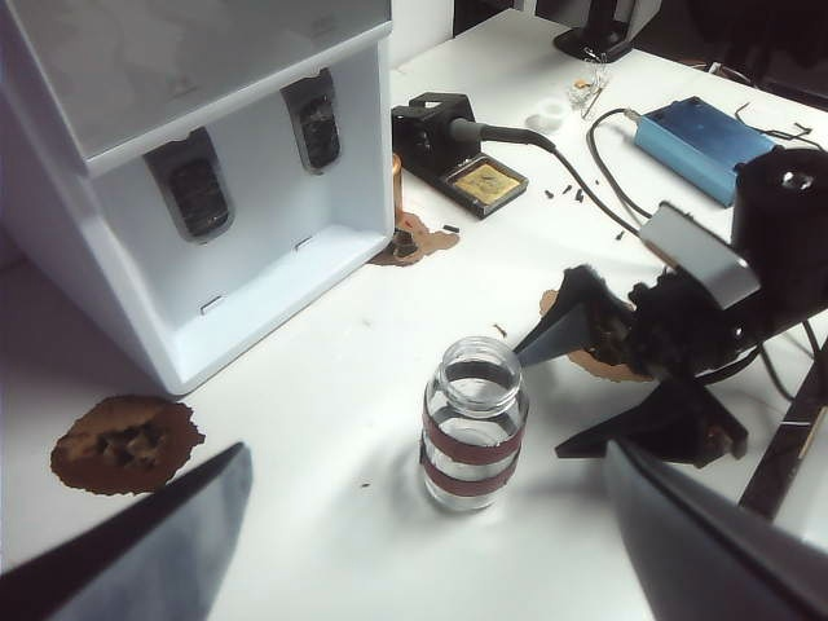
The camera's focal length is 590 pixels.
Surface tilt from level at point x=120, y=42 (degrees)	88
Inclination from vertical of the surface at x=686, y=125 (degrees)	87
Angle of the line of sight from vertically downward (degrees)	41
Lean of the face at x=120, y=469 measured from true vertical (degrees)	88
